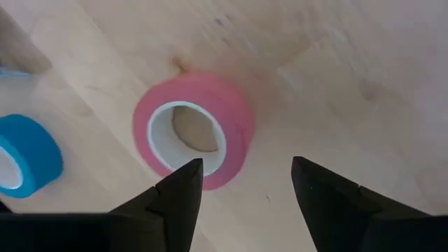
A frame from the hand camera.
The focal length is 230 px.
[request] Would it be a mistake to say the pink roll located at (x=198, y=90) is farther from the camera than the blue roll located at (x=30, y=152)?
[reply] Yes.
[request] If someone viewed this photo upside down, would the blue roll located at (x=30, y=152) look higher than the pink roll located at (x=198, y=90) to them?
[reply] Yes.
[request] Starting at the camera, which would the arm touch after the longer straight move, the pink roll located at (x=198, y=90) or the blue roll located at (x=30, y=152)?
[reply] The blue roll.
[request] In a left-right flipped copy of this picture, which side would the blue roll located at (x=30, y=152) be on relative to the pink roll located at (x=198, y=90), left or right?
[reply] Right.
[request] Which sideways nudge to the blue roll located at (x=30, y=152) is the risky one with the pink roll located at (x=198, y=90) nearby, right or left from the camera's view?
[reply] Right.
